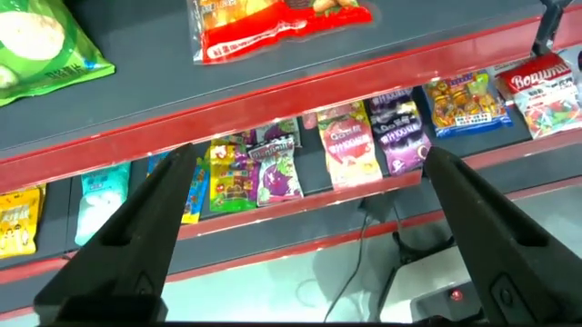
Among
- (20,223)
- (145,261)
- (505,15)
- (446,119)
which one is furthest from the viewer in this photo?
(20,223)

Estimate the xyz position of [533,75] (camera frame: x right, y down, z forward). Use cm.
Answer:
(53.3, -20.8, 65.0)

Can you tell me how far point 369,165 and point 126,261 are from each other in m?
0.631

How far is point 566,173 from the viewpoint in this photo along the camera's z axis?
3.233 ft

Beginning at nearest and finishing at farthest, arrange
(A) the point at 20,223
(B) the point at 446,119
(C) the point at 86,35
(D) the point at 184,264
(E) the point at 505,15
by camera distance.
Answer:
(E) the point at 505,15 < (C) the point at 86,35 < (B) the point at 446,119 < (A) the point at 20,223 < (D) the point at 184,264

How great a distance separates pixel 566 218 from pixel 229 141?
1.176m

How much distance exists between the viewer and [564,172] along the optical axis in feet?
3.238

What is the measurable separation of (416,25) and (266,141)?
45.9 centimetres

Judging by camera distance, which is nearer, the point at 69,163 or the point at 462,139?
the point at 69,163

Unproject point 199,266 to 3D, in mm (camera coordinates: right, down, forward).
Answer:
(-316, 337, 1044)

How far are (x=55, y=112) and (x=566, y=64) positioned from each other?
932mm

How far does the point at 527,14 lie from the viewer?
28.1 centimetres

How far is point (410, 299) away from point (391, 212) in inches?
11.22

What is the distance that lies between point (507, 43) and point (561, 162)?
99.3cm

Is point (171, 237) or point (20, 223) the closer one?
point (171, 237)

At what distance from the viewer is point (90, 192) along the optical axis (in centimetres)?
75.4

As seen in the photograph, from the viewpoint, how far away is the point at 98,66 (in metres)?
0.325

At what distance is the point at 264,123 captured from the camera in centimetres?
31.6

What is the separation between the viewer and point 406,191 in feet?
3.401

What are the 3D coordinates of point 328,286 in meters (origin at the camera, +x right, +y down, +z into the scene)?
(0.134, 0.404, 1.037)

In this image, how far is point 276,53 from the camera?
0.305 meters

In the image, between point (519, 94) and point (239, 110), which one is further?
point (519, 94)

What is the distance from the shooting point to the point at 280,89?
11.57 inches
